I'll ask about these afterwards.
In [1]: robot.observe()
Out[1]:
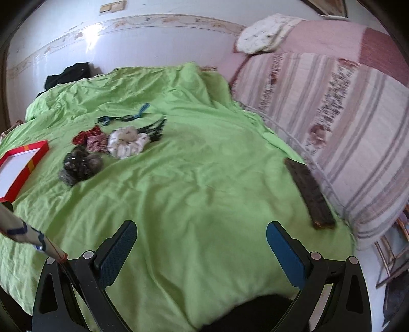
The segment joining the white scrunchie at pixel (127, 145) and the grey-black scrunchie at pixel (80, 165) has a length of 11 cm.
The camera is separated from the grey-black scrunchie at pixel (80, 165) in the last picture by 21 cm.
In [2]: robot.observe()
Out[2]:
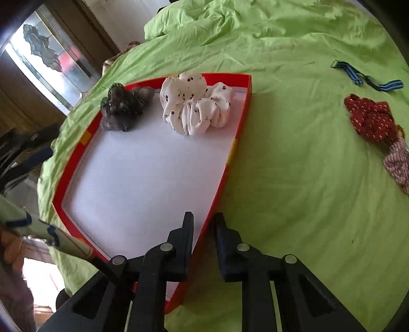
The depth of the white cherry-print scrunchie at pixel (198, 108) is 15 cm.
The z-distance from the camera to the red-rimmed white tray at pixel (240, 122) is 14 cm.
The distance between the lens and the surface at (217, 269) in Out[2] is 11 cm.
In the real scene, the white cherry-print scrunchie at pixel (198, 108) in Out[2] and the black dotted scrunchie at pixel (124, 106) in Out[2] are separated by 12 cm, point to point.
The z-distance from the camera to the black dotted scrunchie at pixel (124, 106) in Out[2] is 19 cm.
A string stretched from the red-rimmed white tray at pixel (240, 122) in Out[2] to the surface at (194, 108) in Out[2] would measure 5 cm.
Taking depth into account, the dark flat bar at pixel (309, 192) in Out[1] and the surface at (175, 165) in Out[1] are 26 cm apart.
